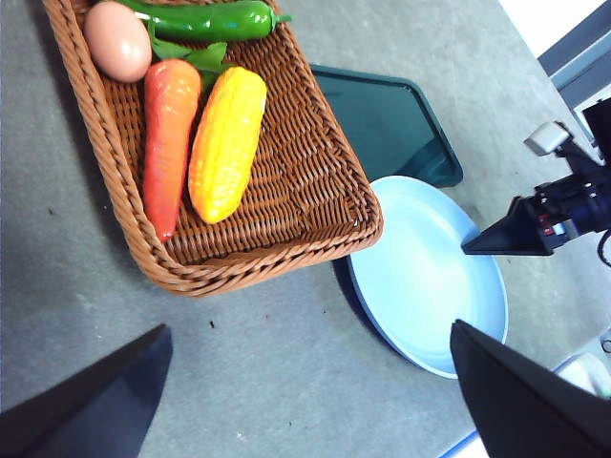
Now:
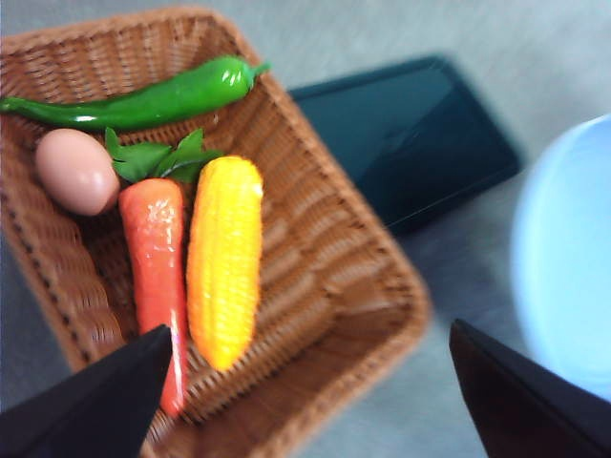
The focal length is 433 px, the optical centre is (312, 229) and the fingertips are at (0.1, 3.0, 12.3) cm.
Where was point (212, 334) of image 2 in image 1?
[210, 185]
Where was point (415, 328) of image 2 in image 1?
[373, 231]
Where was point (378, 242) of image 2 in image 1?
[354, 168]
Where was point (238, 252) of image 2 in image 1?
[243, 134]
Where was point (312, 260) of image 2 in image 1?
[292, 182]
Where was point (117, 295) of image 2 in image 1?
[126, 148]
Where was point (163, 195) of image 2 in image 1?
[187, 75]
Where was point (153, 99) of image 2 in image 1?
[191, 14]
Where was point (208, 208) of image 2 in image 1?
[224, 97]
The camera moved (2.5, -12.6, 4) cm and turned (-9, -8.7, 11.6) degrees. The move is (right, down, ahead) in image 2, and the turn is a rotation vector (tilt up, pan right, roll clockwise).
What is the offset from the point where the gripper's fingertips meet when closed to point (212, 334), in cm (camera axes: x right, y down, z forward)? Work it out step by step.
Same point in image 1: (210, 185)
Lens distortion: small
With the camera's turn undone = (210, 185) rotated by (9, 8.7, -11.6) degrees = (262, 132)
Parallax in y = 132 - 334 = -202 px
Pixels from centre = 132 - 229 = -97 px
Depth = (focal length · move down - pixels from centre · move ahead) / parallax = (433 · (-12.6) - (-97) · 4) / (-202) = (-5455.8 - (-388)) / (-202) = -5067.8 / (-202) = 25.1 cm
Right of the camera = (x - centre x) · depth / focal length = (212 - 312) · 25.1 / 433 = -5.8 cm
Down from the camera = (y - centre y) · depth / focal length = (334 - 229) · 25.1 / 433 = 6.1 cm
From the fingertips = (right, down, depth) - fingertips = (-5.8, 6.1, 25.1) - (0.1, 3.0, 12.3) = (-5.9, 3.1, 12.8) cm
Between the fingers? no
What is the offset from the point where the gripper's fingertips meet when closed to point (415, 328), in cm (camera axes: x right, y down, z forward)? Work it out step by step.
Same point in image 1: (373, 231)
Lens distortion: small
With the camera's turn undone = (373, 231) rotated by (9, 8.7, -11.6) degrees = (435, 142)
Parallax in y = 142 - 328 = -186 px
Pixels from centre = 142 - 229 = -87 px
Depth = (focal length · move down - pixels from centre · move ahead) / parallax = (433 · (-12.6) - (-87) · 4) / (-186) = (-5455.8 - (-348)) / (-186) = -5107.8 / (-186) = 27.5 cm
Right of the camera = (x - centre x) · depth / focal length = (415 - 312) · 27.5 / 433 = 6.5 cm
Down from the camera = (y - centre y) · depth / focal length = (328 - 229) · 27.5 / 433 = 6.3 cm
From the fingertips = (right, down, depth) - fingertips = (6.5, 6.3, 27.5) - (0.1, 3.0, 12.3) = (6.4, 3.3, 15.2) cm
Between the fingers? no
